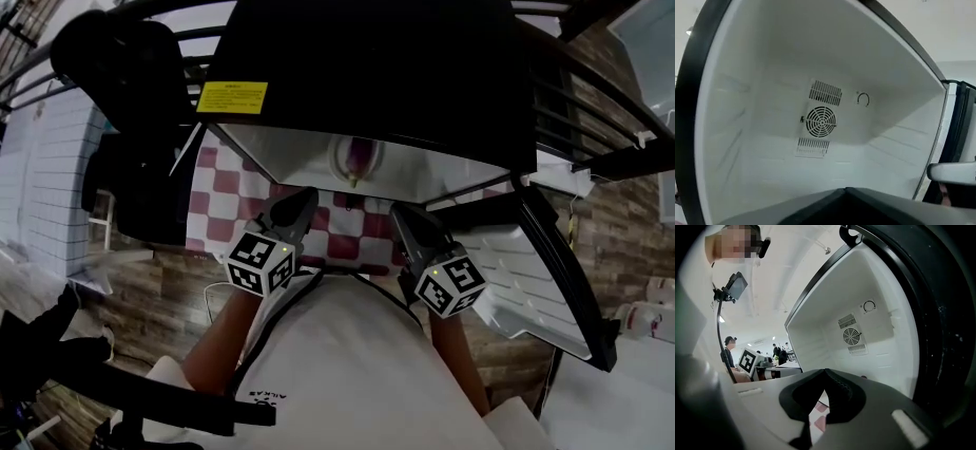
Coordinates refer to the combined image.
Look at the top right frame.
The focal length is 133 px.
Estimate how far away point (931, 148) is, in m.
0.279
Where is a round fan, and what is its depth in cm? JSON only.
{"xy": [819, 122], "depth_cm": 35.6}
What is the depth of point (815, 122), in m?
0.352
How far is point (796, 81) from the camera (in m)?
0.306
